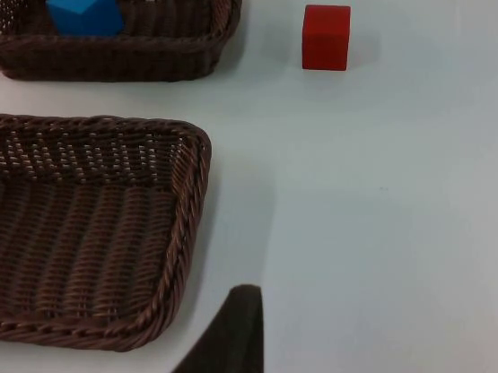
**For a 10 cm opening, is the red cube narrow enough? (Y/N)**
Y

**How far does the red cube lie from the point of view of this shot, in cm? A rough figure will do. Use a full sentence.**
Along the camera's viewing axis, the red cube is 56 cm out.

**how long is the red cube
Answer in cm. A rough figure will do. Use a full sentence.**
In the real world, the longest dimension of the red cube is about 7 cm.

